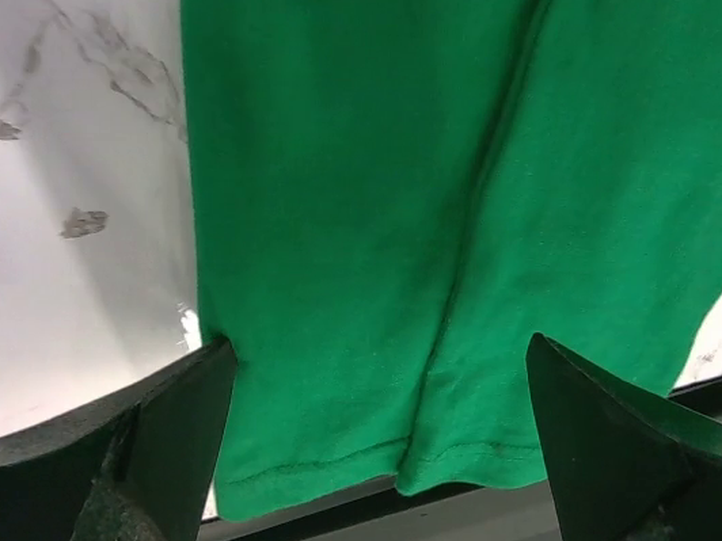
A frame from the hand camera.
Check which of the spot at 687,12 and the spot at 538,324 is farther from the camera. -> the spot at 538,324
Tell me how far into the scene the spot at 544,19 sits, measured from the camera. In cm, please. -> 12.0 cm
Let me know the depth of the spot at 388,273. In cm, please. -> 15.4 cm
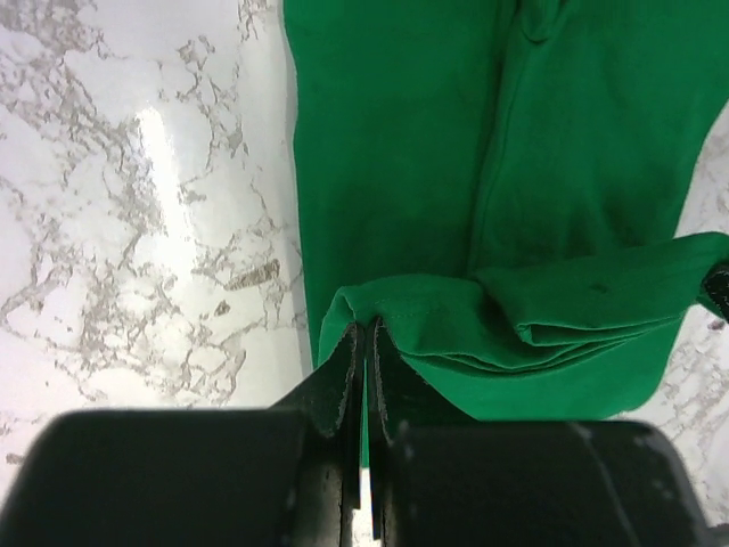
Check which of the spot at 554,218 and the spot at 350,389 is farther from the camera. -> the spot at 554,218
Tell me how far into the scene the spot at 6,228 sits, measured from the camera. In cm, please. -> 16.8 cm
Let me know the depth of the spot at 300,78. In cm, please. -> 16.2 cm
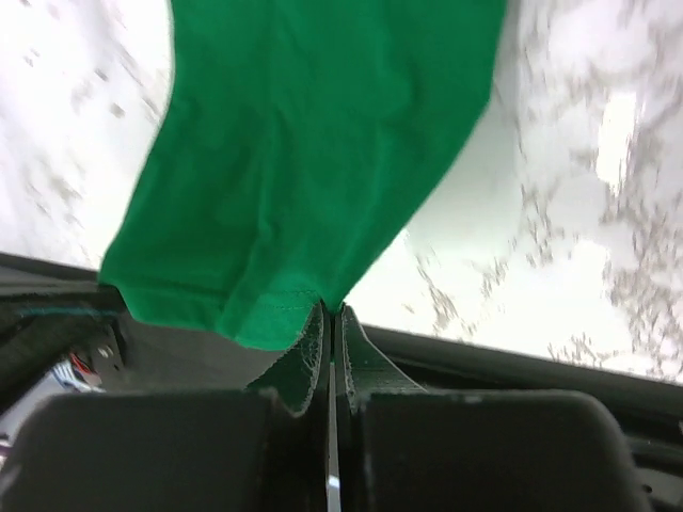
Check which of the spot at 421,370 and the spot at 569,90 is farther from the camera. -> the spot at 421,370
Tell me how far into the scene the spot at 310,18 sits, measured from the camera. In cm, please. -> 21.5 cm
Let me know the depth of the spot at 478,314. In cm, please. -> 24.1 cm
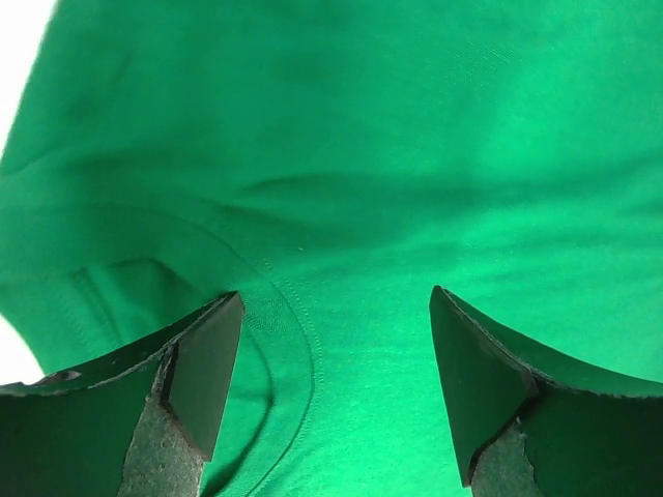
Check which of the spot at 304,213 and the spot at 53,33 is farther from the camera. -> the spot at 304,213
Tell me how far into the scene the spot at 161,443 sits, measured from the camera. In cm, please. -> 8.4 cm
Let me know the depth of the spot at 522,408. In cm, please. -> 7.6 cm
